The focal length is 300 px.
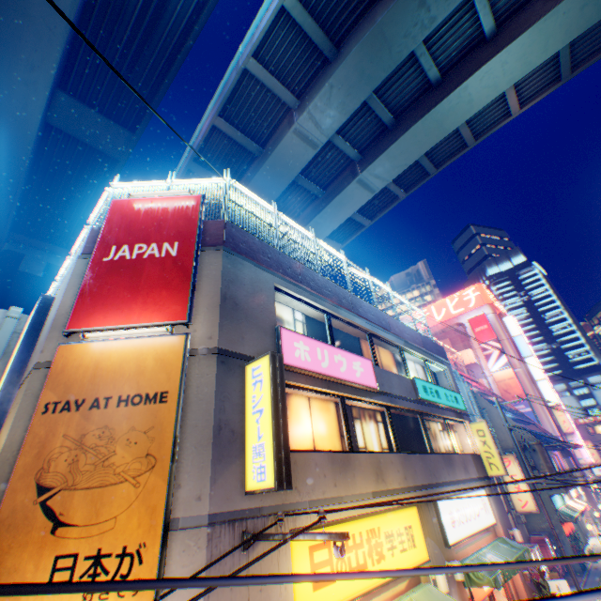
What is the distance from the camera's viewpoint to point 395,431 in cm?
1169

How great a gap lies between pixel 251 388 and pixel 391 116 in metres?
18.4

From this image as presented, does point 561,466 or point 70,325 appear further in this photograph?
point 561,466

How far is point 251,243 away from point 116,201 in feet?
13.3

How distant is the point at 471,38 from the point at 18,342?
23.5m

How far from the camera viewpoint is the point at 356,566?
6812 mm

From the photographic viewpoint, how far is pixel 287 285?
9.59 m

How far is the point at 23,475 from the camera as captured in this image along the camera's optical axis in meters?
5.05

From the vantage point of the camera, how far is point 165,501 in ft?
16.0

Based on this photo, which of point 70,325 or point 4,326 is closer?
point 70,325

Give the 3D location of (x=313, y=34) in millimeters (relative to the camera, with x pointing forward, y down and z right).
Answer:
(14469, -12818, 610)

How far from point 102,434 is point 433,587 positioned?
9.27 m

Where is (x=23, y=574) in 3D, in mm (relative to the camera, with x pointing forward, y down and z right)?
(4383, 3992, -4047)

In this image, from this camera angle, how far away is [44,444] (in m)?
5.31

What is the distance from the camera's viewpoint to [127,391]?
5.83m

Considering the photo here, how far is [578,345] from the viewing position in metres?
79.2

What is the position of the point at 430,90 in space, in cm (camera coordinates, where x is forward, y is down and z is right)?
(1720, -1202, 745)

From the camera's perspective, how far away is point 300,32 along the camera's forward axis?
48.2 ft

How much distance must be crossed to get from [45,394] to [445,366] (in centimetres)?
1810

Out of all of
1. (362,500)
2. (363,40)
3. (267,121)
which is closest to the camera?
(362,500)

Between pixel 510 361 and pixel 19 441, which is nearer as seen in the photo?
pixel 19 441

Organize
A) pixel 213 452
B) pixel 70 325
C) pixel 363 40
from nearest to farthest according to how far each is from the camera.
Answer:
pixel 213 452
pixel 70 325
pixel 363 40

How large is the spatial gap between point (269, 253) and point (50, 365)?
6.13 m
